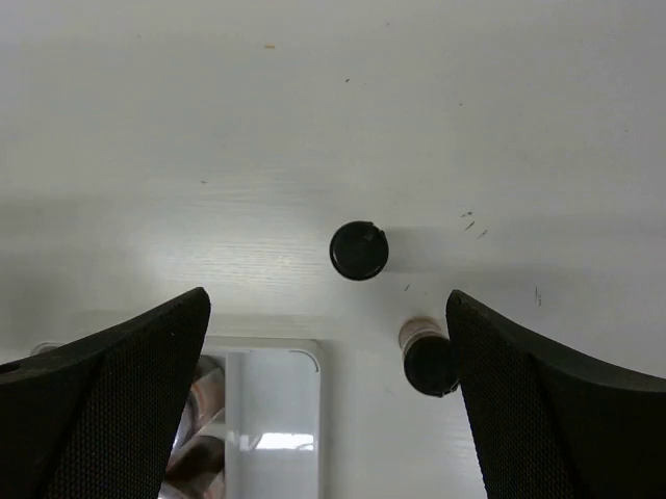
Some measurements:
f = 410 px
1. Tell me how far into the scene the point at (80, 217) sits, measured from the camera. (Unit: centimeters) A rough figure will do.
41
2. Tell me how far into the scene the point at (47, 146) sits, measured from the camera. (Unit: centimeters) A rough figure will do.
42
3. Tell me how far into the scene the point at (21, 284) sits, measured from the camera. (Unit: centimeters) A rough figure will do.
41
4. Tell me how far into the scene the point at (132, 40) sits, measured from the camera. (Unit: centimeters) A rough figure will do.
41
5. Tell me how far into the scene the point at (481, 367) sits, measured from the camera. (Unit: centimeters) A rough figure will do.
11
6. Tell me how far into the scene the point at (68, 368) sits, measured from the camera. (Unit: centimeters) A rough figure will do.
8
